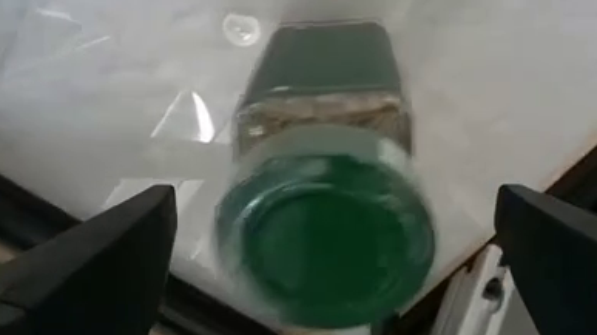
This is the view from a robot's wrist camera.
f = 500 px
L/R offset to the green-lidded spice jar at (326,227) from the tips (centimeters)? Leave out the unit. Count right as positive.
-0.4
